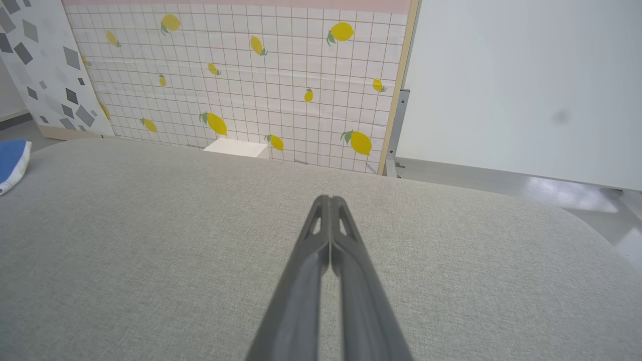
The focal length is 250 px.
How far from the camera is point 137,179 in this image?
389 mm

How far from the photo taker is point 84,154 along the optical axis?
46.1cm

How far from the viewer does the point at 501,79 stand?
85.2 cm

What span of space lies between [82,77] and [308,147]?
1.01 metres

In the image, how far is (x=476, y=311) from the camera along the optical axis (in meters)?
0.23

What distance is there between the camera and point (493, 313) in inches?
9.21

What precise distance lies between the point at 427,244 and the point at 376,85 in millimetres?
629

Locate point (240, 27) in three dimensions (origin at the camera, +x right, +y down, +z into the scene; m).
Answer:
(-0.261, -0.491, 0.792)

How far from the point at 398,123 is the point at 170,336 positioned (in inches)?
38.31

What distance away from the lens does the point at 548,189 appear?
103.1cm

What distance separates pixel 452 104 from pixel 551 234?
2.330 ft

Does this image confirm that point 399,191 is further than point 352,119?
No

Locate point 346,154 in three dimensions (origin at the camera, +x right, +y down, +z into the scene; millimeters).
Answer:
(95, -95, 955)

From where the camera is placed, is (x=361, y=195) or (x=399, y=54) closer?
(x=361, y=195)

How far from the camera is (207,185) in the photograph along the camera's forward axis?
1.252ft

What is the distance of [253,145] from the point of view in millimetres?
998

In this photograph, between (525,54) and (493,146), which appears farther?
(493,146)
